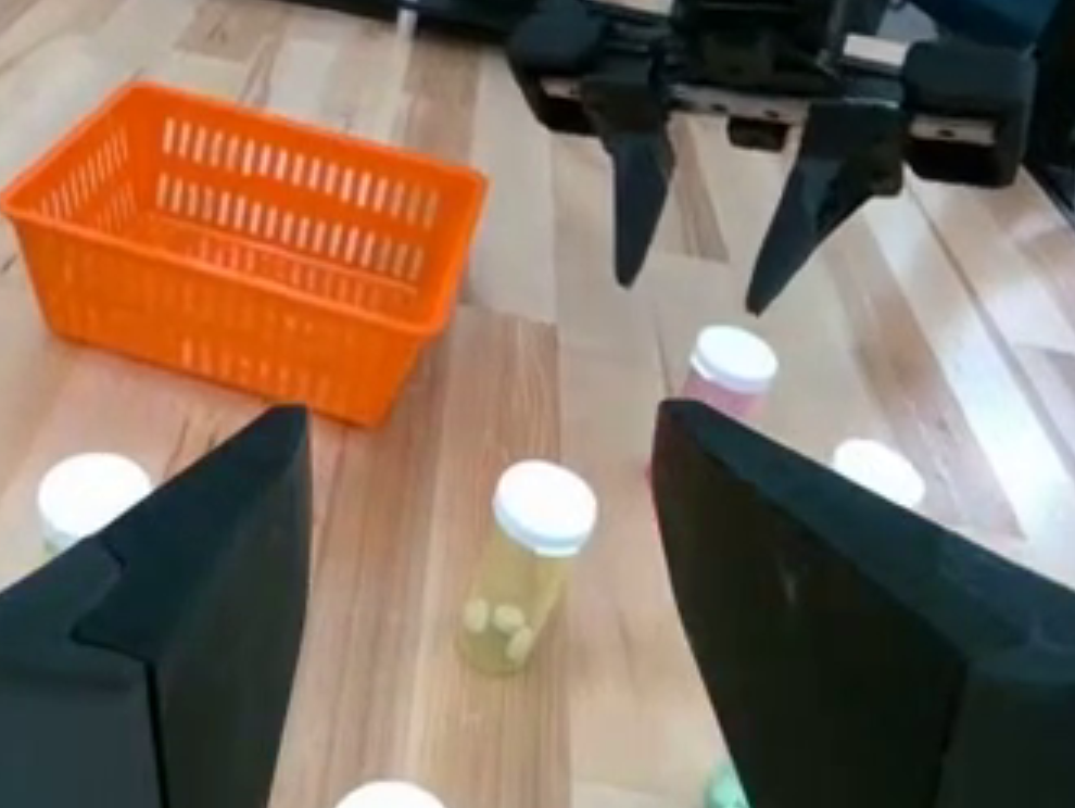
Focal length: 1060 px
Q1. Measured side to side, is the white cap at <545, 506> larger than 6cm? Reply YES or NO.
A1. NO

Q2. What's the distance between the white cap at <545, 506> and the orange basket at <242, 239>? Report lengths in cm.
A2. 21.5cm

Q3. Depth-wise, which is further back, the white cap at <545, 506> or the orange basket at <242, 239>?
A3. the orange basket

